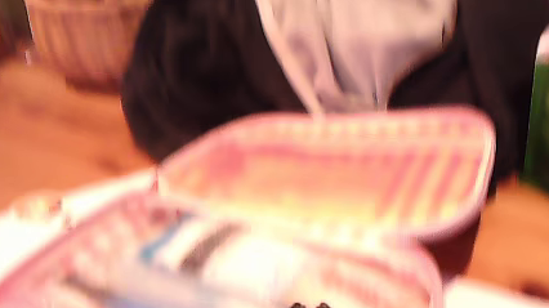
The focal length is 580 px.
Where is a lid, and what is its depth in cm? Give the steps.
Position in the image: (400, 173)
Edges: (165, 183), (490, 171)
Apparent size = √((490 - 165)² + (183 - 171)²) = 325 px
Actual size ≈ 24.4 cm
Depth = focal length × actual size / apparent size = 580 × 24.4 / 325 = 43.5 cm
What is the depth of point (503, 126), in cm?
48.4
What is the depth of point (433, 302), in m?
0.34
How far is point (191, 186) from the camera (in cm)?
45.5
